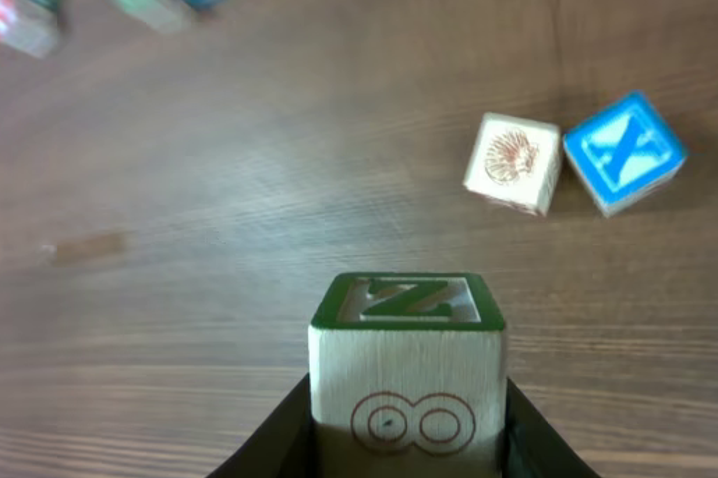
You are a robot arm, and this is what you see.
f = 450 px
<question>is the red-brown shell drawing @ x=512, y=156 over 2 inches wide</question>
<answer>no</answer>
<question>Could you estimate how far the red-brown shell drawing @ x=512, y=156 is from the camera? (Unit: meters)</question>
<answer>Roughly 0.176 meters.</answer>
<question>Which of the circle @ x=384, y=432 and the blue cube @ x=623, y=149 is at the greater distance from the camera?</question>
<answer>The blue cube is further.</answer>
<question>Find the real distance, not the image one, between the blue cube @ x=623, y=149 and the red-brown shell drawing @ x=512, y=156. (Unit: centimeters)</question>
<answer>That's roughly 4.0 centimeters.</answer>
